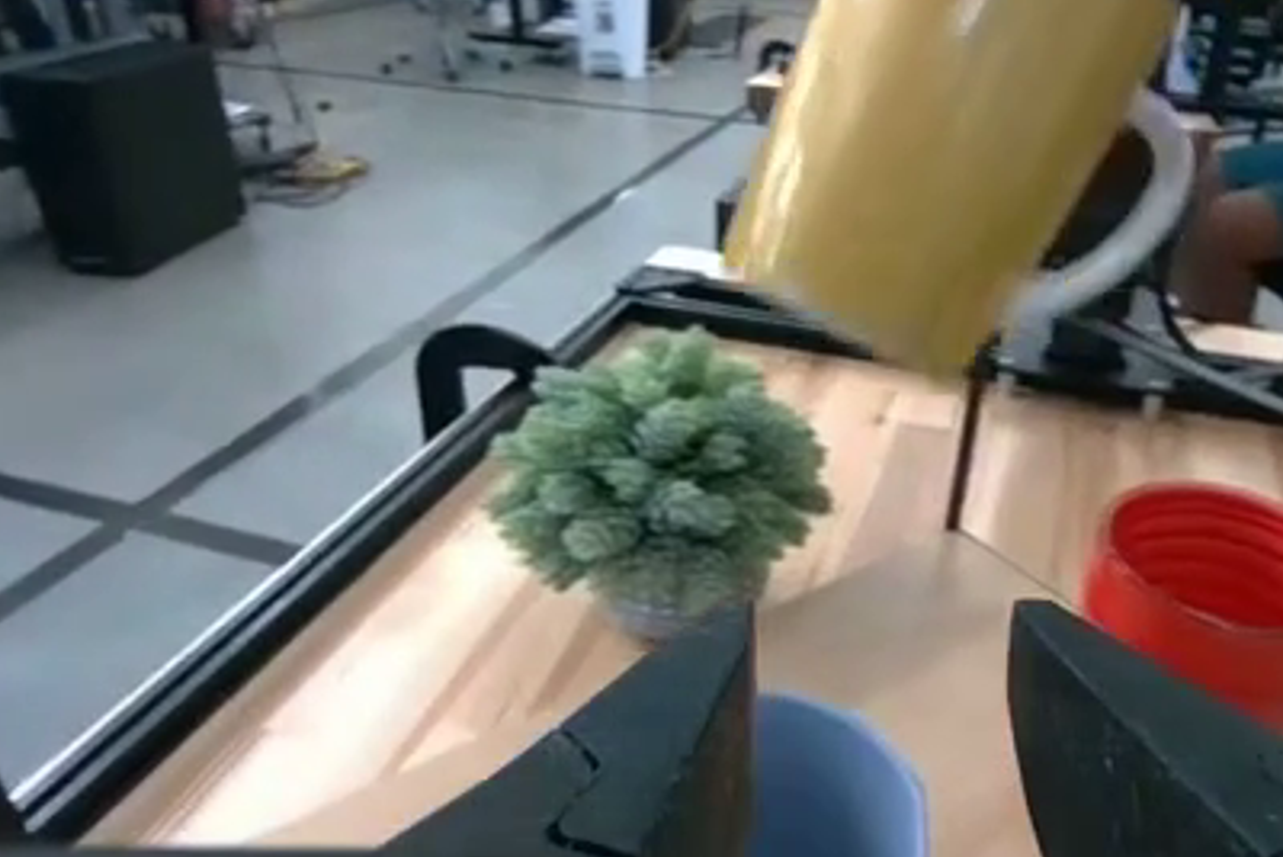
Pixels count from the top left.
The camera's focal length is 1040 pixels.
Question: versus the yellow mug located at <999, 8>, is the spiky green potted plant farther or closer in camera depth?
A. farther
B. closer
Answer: A

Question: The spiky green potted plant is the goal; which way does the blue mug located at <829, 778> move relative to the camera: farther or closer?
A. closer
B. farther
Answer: B

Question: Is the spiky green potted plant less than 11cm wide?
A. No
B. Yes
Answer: A

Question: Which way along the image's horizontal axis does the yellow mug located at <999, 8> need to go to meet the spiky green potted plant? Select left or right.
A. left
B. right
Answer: A

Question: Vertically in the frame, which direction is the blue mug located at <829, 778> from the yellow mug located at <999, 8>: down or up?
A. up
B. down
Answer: B

